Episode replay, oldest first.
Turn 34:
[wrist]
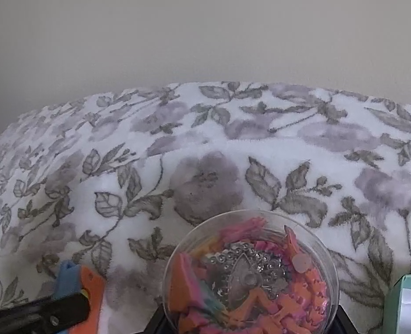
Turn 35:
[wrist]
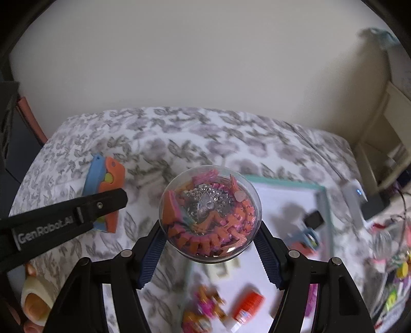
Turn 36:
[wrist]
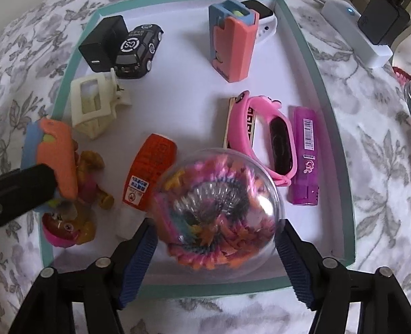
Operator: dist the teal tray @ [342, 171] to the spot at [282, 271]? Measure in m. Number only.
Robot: 0.084
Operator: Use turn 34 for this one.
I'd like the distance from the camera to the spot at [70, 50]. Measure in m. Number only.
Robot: 0.468
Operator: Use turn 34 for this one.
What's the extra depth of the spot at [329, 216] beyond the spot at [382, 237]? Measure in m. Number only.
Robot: 0.024
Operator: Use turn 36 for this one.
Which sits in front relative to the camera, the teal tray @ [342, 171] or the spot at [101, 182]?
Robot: teal tray @ [342, 171]
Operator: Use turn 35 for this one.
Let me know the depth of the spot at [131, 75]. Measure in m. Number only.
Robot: 0.393
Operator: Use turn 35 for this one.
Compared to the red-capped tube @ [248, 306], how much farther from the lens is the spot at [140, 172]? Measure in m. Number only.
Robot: 0.158
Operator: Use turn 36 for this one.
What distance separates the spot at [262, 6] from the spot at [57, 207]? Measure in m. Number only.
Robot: 0.225
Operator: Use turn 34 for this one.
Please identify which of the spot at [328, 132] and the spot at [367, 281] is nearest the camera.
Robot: spot at [367, 281]
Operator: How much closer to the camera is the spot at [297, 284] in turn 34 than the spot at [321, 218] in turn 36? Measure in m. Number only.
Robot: 0.051
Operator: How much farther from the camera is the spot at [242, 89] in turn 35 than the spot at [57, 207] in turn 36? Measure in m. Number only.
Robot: 0.272
